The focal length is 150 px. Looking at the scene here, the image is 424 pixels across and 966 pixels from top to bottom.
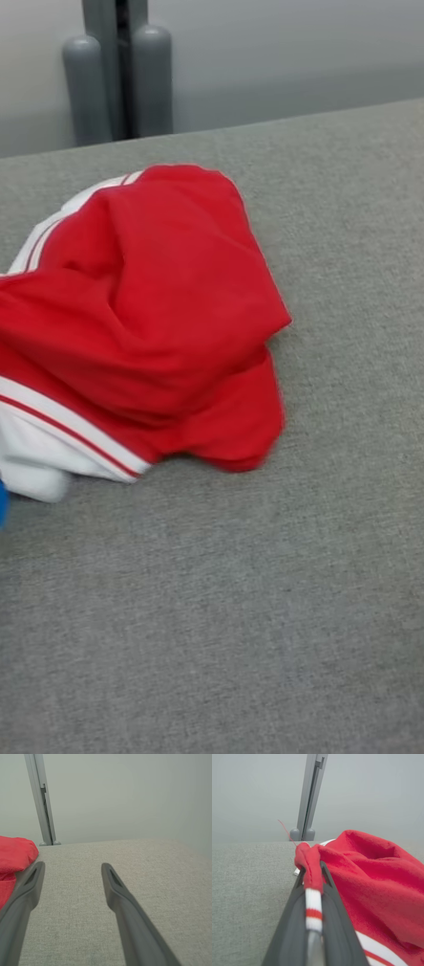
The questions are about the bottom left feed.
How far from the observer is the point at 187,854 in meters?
0.365

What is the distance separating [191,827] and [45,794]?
663mm

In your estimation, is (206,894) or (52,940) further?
(206,894)

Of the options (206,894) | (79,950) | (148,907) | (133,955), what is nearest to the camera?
(133,955)

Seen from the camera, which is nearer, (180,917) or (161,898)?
(180,917)

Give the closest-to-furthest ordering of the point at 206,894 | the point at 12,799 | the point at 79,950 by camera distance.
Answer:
1. the point at 79,950
2. the point at 206,894
3. the point at 12,799

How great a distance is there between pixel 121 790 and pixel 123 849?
1.126 feet

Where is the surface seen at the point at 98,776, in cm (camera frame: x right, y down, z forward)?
(-2.9, -32.2, 55.6)

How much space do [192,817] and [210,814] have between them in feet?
0.259

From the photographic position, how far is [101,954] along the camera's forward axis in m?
0.162

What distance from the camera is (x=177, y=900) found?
0.241m

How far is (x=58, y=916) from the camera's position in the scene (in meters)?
0.192

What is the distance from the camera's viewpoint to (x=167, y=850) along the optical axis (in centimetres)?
37.8

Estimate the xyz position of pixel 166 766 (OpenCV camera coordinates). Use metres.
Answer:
(0.224, -0.348, 0.582)

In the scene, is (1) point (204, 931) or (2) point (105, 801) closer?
(1) point (204, 931)

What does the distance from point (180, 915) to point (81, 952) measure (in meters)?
0.140

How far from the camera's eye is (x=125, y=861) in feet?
1.052

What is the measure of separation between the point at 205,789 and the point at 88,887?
672mm

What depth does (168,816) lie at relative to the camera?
0.693 m

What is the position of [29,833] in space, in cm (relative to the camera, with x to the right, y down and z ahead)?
(-35.6, -12.6, 62.1)

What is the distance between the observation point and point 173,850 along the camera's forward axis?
37.7 centimetres

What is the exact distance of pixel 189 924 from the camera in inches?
8.18

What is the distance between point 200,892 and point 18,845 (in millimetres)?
329
